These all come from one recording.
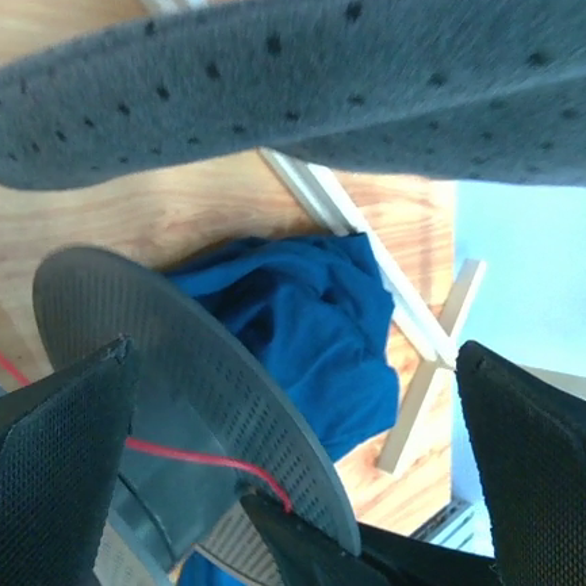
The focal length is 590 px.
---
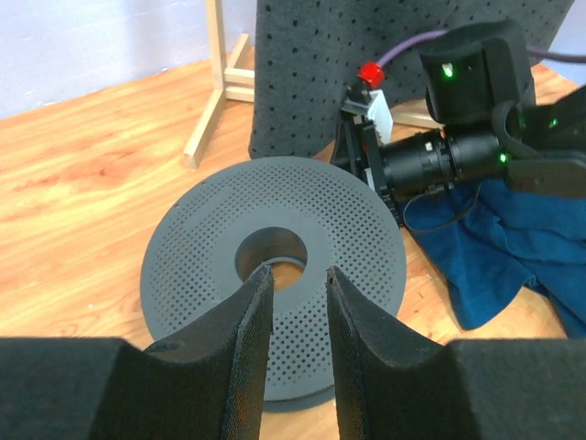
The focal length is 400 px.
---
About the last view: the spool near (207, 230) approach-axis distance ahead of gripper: 86 mm
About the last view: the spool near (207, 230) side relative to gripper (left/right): left
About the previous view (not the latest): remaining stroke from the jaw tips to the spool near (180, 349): 36 mm
